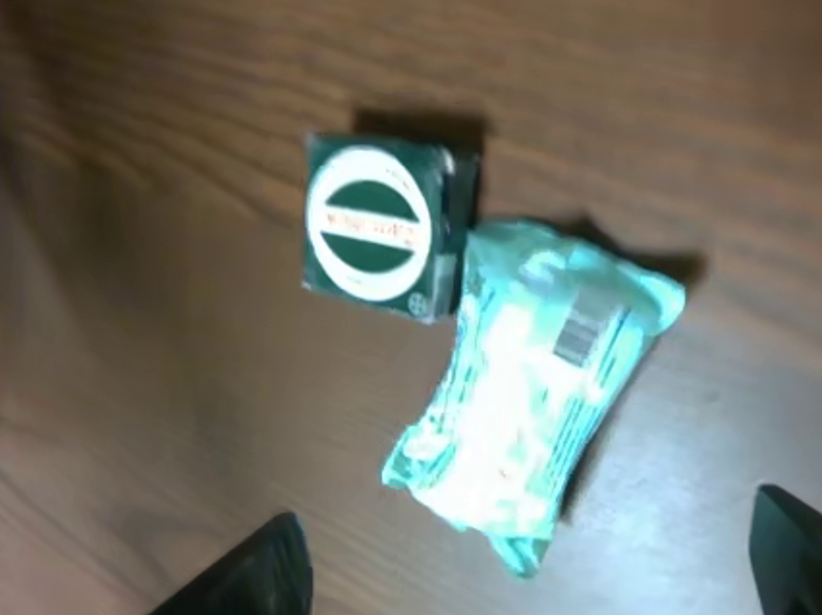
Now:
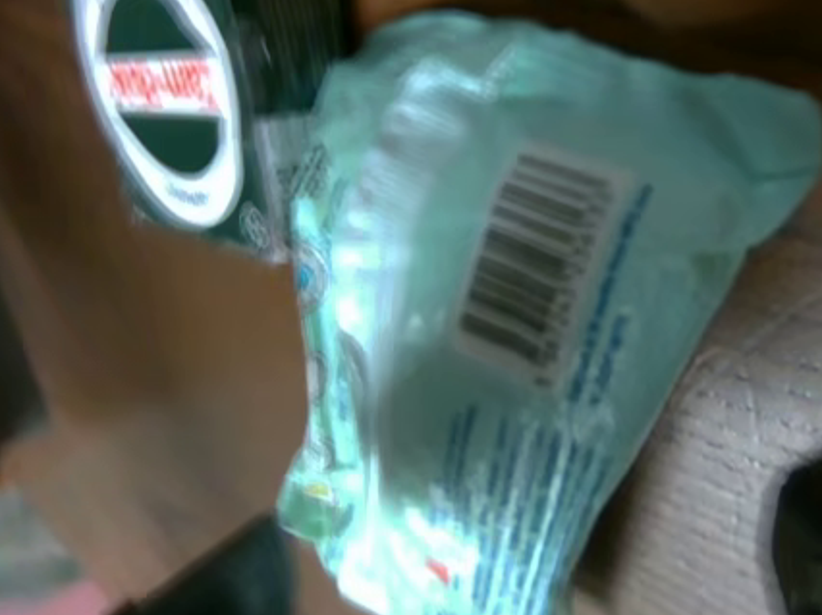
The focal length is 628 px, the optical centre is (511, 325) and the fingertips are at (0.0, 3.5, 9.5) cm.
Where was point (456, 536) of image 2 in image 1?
[522, 453]
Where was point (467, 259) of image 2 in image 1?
[557, 328]
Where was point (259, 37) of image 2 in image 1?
[446, 222]
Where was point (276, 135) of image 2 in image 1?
[443, 263]
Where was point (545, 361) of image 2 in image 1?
[585, 368]
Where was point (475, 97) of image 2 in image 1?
[560, 267]
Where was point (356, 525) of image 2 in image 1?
[445, 463]
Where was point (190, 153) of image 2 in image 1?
[375, 262]
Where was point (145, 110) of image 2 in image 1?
[346, 235]
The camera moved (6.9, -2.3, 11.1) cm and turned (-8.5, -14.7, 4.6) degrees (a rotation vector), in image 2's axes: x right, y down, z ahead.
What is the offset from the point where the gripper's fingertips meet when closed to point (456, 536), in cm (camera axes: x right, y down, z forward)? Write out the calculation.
Match in image 1: (522, 453)
Lens distortion: small
Without the rotation = (522, 453) rotated by (8.5, 14.7, -4.6) degrees = (693, 353)
Shift in x = 693 − 456 = 237 px
Pixels from centre = 693 − 511 = 182 px
Depth = (focal length × move right − pixels from centre × move ahead) ÷ shift = (628 × 6.9 − 182 × 11.1) ÷ 237 = (4333.2 − 2020.2) ÷ 237 = 2313 ÷ 237 = 9.8 cm
Right of the camera = (x − centre x) × depth ÷ focal length = (456 − 511) × 9.8 ÷ 628 = -0.9 cm
Down from the camera = (y − centre y) × depth ÷ focal length = (536 − 325) × 9.8 ÷ 628 = 3.3 cm
Offset = (right, down, depth) − fingertips = (-0.9, 3.3, 9.8) − (0.0, 3.5, 9.5) = (-0.9, -0.2, 0.3) cm
Is that point where the fingertips would close? yes
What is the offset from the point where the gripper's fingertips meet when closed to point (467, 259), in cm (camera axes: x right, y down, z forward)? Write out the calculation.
Match in image 1: (557, 328)
Lens distortion: small
Without the rotation = (557, 328) rotated by (8.5, 14.7, -4.6) degrees = (724, 221)
Shift in x = 724 − 467 = 257 px
Pixels from centre = 724 − 511 = 213 px
Depth = (focal length × move right − pixels from centre × move ahead) ÷ shift = (628 × 6.9 − 213 × 11.1) ÷ 257 = (4333.2 − 2364.3) ÷ 257 = 1968.9 ÷ 257 = 7.7 cm
Right of the camera = (x − centre x) × depth ÷ focal length = (467 − 511) × 7.7 ÷ 628 = -0.5 cm
Down from the camera = (y − centre y) × depth ÷ focal length = (259 − 325) × 7.7 ÷ 628 = -0.8 cm
Offset = (right, down, depth) − fingertips = (-0.5, -0.8, 7.7) − (0.0, 3.5, 9.5) = (-0.5, -4.3, -1.8) cm
Is that point where the fingertips would close? no
